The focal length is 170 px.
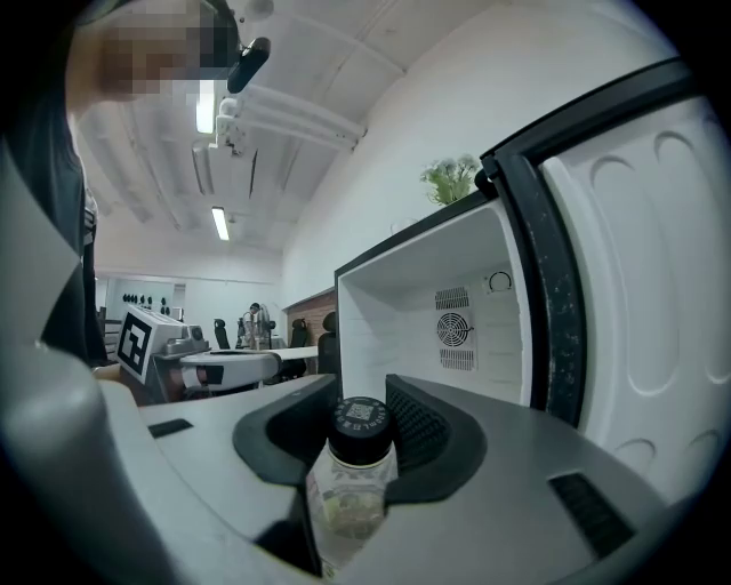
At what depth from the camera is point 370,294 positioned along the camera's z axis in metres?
0.487

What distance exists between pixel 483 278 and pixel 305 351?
1.983 meters

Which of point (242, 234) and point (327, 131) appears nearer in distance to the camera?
point (327, 131)

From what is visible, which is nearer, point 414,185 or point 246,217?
point 414,185

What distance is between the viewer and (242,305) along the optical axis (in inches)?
152.31

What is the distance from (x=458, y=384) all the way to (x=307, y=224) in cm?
287.4

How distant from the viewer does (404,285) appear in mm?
463

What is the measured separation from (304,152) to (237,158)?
84.1 cm

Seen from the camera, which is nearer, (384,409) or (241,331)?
(384,409)

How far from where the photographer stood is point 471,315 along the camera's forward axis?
0.361 meters

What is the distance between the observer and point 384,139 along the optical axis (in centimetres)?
111.2

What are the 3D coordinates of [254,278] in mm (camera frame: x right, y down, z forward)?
(-2947, -339, 4132)

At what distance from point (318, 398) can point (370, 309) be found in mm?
404

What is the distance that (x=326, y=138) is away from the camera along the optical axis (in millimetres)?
1392

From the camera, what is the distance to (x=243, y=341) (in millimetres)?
3331

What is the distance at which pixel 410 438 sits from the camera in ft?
0.222

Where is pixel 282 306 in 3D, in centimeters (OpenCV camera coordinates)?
(-206.4, 39.8, 408.4)

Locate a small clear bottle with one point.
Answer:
[348,494]
